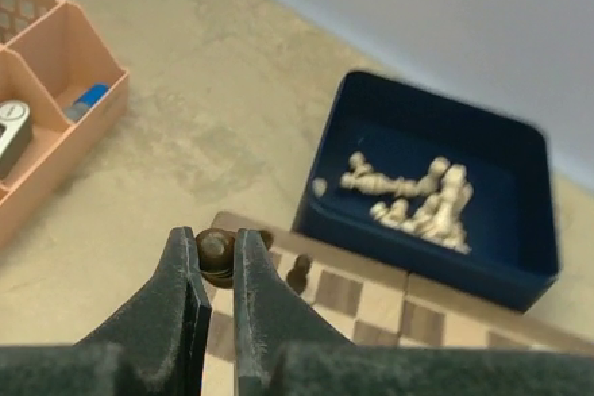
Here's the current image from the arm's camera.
- What's the dark blue box at pixel [397, 123]'s width? (in mm)
- About 196 mm.
- In terms of distance to the camera, which is greater: the dark brown pawn at pixel [307, 262] or the dark blue box at pixel [397, 123]?
- The dark blue box.
